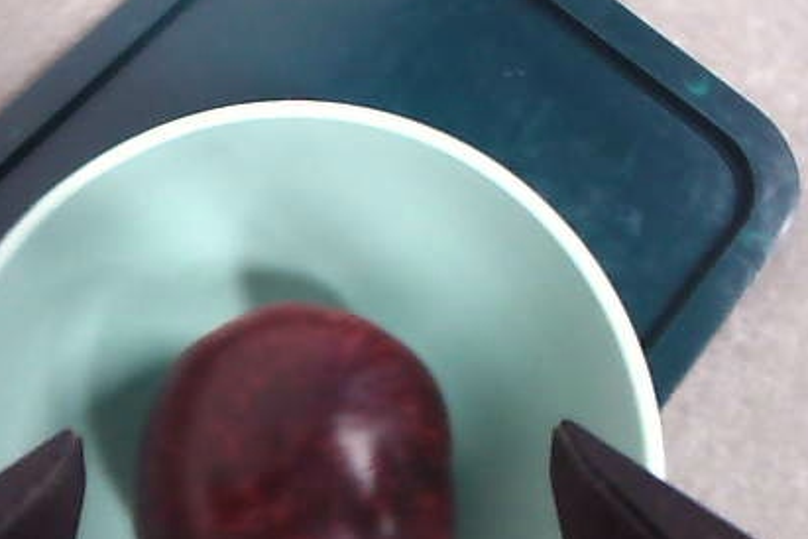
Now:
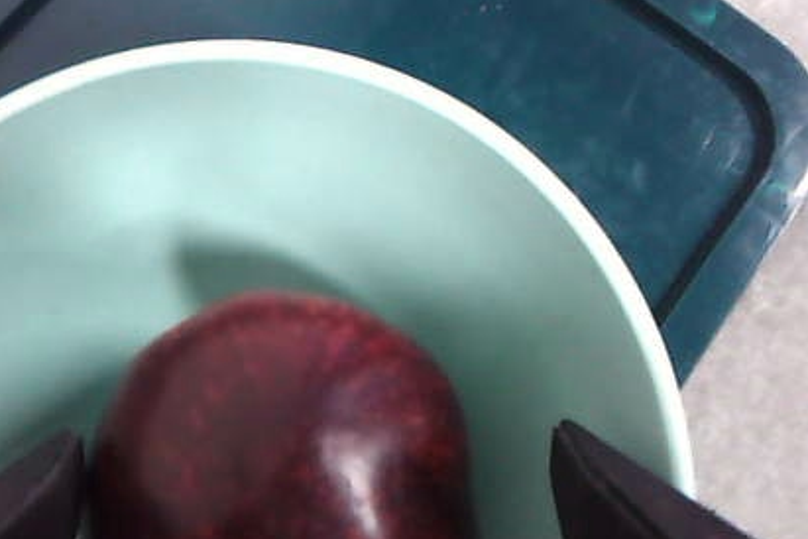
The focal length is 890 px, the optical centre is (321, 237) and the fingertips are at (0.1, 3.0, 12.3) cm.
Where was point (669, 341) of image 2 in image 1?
[656, 364]
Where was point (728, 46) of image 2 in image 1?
[716, 114]
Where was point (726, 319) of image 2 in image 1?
[706, 348]
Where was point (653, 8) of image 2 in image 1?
[653, 79]
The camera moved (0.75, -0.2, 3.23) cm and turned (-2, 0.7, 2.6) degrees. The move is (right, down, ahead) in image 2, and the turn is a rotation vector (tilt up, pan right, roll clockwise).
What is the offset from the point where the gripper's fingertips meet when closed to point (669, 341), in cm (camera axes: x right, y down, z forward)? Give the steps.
Same point in image 1: (656, 364)
Lens distortion: small
Corrected for the turn = (656, 364) rotated by (2, -0.7, -2.6) degrees = (647, 317)
Disparity in y = 317 − 341 = -24 px
Pixels from centre = 317 − 237 = 80 px
Depth = (focal length × move down − pixels from centre × move ahead) / disparity = (890 × (-0.2) − 80 × 3.23) / (-24) = (-178 − 258.4) / (-24) = -436.4 / (-24) = 18.2 cm
Right of the camera = (x − centre x) × depth / focal length = (669 − 321) × 18.2 / 890 = 7.1 cm
Down from the camera = (y − centre y) × depth / focal length = (341 − 237) × 18.2 / 890 = 2.1 cm
Offset = (right, down, depth) − fingertips = (7.1, 2.1, 18.2) − (0.1, 3.0, 12.3) = (7.0, -0.9, 5.9) cm
Would the fingertips close on that exact spot? no
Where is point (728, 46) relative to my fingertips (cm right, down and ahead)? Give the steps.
Same point in image 1: (716, 114)
Lens distortion: small
Corrected for the turn = (716, 114) rotated by (2, -0.7, -2.6) degrees = (699, 65)
Disparity in x = 699 − 728 = -29 px
Pixels from centre = 699 − 321 = 378 px
Depth = (focal length × move right − pixels from centre × move ahead) / disparity = (890 × 0.75 − 378 × 3.23) / (-29) = (667.5 − 1220.94) / (-29) = -553.44 / (-29) = 19.1 cm
Right of the camera = (x − centre x) × depth / focal length = (728 − 321) × 19.1 / 890 = 8.7 cm
Down from the camera = (y − centre y) × depth / focal length = (46 − 237) × 19.1 / 890 = -4.1 cm
Offset = (right, down, depth) − fingertips = (8.7, -4.1, 19.1) − (0.1, 3.0, 12.3) = (8.6, -7.1, 6.8) cm
Would the fingertips close on that exact spot? no
